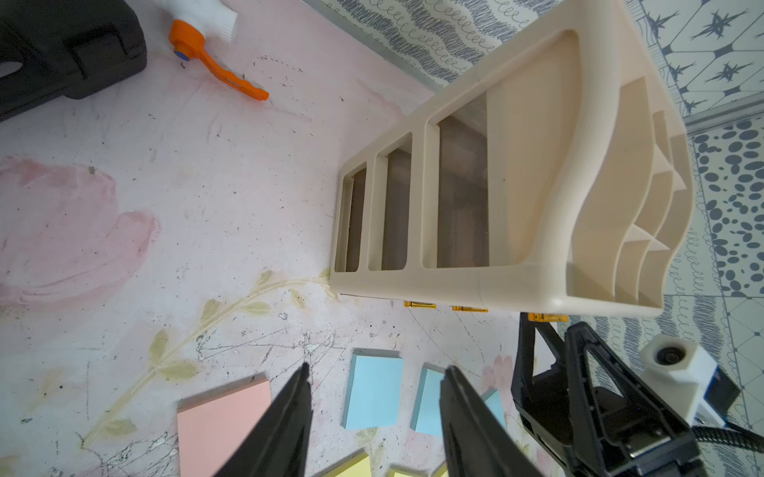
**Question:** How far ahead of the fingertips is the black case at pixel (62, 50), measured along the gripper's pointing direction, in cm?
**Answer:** About 15.1 centimeters.

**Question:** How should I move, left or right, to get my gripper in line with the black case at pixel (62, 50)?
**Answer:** Left.

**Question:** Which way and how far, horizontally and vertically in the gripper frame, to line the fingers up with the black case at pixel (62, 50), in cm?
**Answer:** 21.3 centimeters to the left and 10.9 centimeters up.

